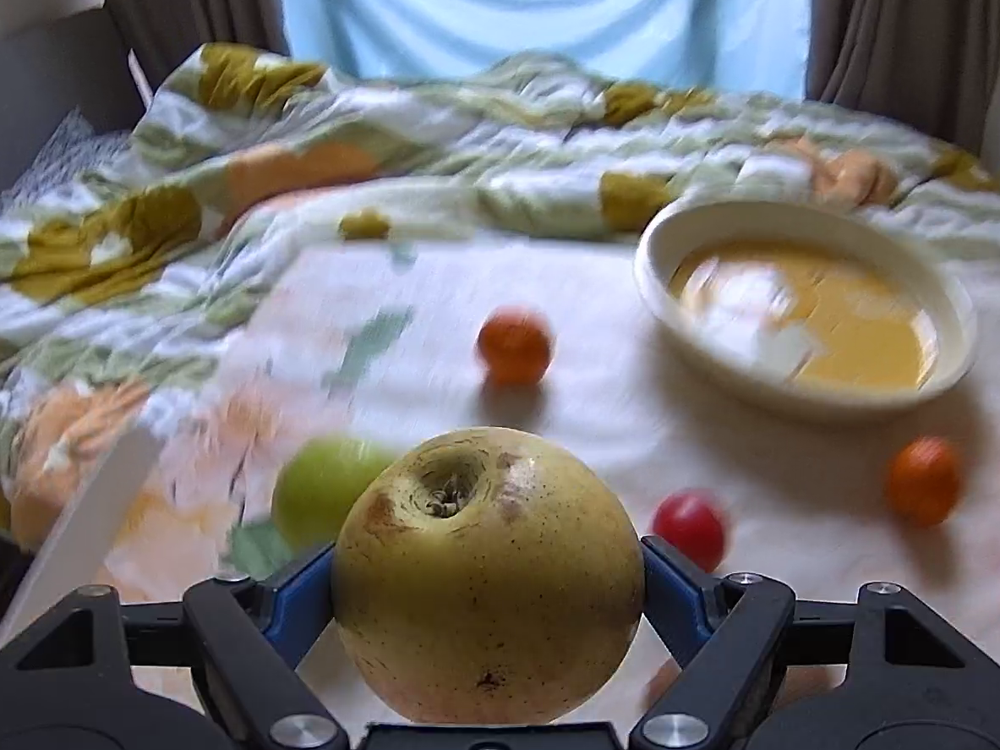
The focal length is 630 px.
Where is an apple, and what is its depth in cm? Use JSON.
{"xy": [486, 584], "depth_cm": 11.1}
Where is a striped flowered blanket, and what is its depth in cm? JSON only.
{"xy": [87, 309], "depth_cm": 74.2}
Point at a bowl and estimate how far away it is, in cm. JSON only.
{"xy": [679, 229], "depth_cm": 36.0}
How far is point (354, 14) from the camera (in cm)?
136.2
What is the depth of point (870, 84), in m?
1.118
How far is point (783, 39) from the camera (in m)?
1.248
